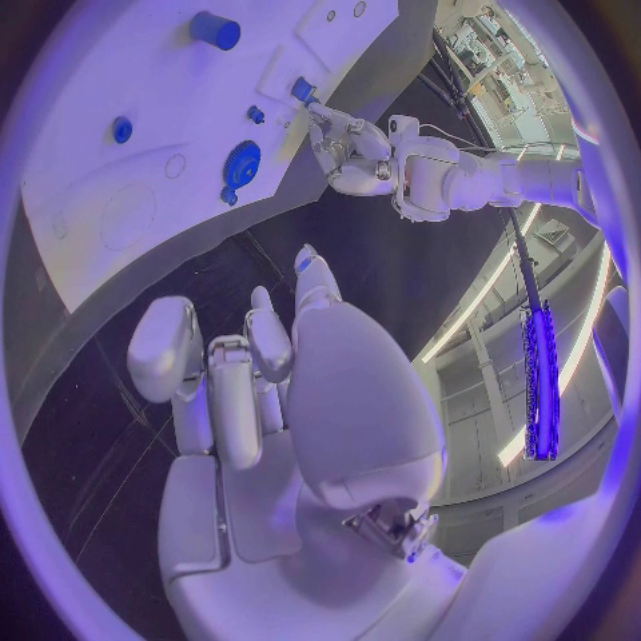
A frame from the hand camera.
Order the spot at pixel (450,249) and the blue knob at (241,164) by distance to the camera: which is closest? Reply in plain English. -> The blue knob at (241,164) is closer.
